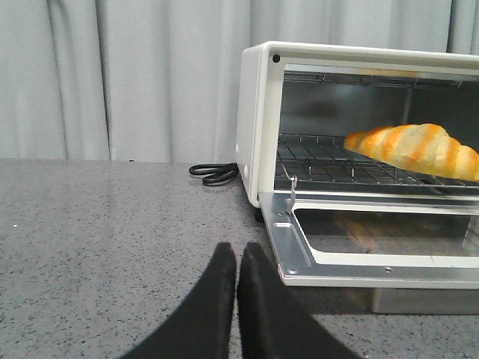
Aligning the TCP with the glossy golden-orange croissant-shaped bread requires a shift to the right.
Depth-wise, along the approach, the glossy golden-orange croissant-shaped bread lies in front of the fingers by twenty-eight centimetres.
